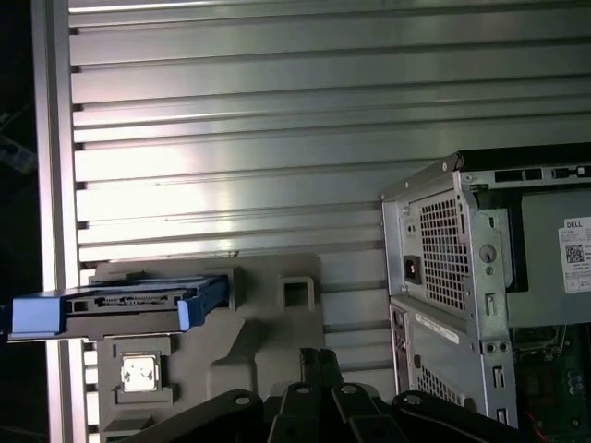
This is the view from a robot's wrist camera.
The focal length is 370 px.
How far away from the viewer does the point at (x=533, y=389) sit?
I'd estimate 0.343 meters.

What's the z-distance of the point at (x=510, y=205) from the camera?
I'd estimate 0.197 meters.

Compute the depth difference, the point at (x=12, y=290) minus the point at (x=224, y=101).
Just about 0.767 meters.

how far away is the point at (x=487, y=22) from the camera in this shot
It's roughly 0.380 meters from the lens.

Judging from the image, how far is the point at (x=510, y=205) from the point at (x=224, y=101)?
Around 0.280 meters, point to point.

Compute the depth of the point at (x=97, y=146) in camera coordinates.
0.363 meters or so.

I want to know how far the point at (x=524, y=332) is from the camera.
It's about 0.340 meters away.

